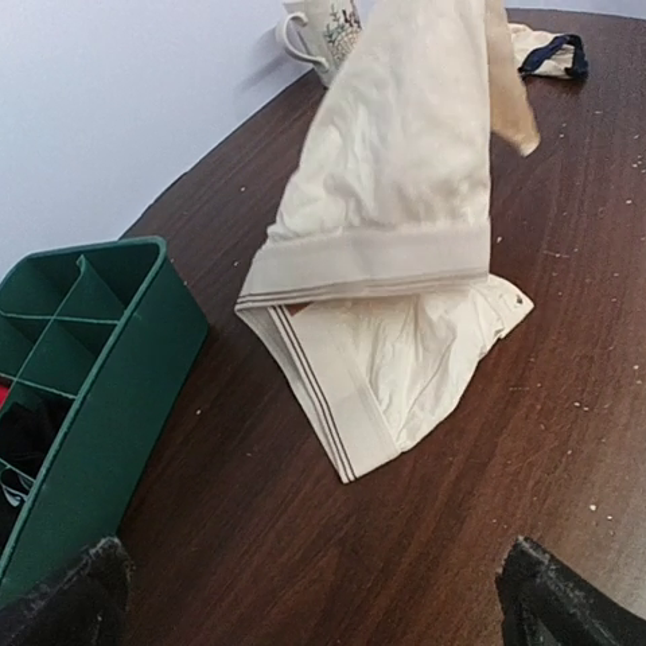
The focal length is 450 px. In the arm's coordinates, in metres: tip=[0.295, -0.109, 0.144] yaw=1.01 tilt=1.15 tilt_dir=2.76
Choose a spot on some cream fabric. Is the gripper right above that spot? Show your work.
Cream fabric: at (378, 241)
Going straight down, the gripper lands at: (413, 610)
Offset right in the image ≈ 0.018 m, ignoring height (the point only appears left of the landing spot because of the viewpoint)
Offset up in the image ≈ 0.156 m
Image right, in the arm's axes = (cos(yaw), sin(yaw)) = (cos(1.01), sin(1.01)) = (0.532, 0.847)
Image up, in the arm's axes = (-sin(yaw), cos(yaw)) = (-0.847, 0.532)
Move = offset right · image right + offset up · image up = 0.018 · (0.532, 0.847) + 0.156 · (-0.847, 0.532) = (-0.123, 0.098) m
Goal = tip + move = (0.295, -0.109) + (-0.123, 0.098) = (0.172, -0.011) m
Length of the move = √((-0.123)² + 0.098²) = 0.157 m
Lined up (within 0.02 m)? 0.157 ≥ 0.02, so no
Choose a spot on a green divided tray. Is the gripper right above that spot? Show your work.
Green divided tray: at (97, 329)
Going straight down, the gripper lands at: (413, 610)
Offset right in the image ≈ -0.199 m
Offset up in the image ≈ 0.185 m
Image right, in the arm's axes = (cos(yaw), sin(yaw)) = (cos(1.01), sin(1.01)) = (0.532, 0.847)
Image up, in the arm's axes = (-sin(yaw), cos(yaw)) = (-0.847, 0.532)
Move = offset right · image right + offset up · image up = -0.199 · (0.532, 0.847) + 0.185 · (-0.847, 0.532) = (-0.263, -0.070) m
Goal = tip + move = (0.295, -0.109) + (-0.263, -0.070) = (0.032, -0.179) m
Length of the move = √((-0.263)² + (-0.070)²) = 0.272 m
Lined up (within 0.02 m)? 0.272 ≥ 0.02, so no
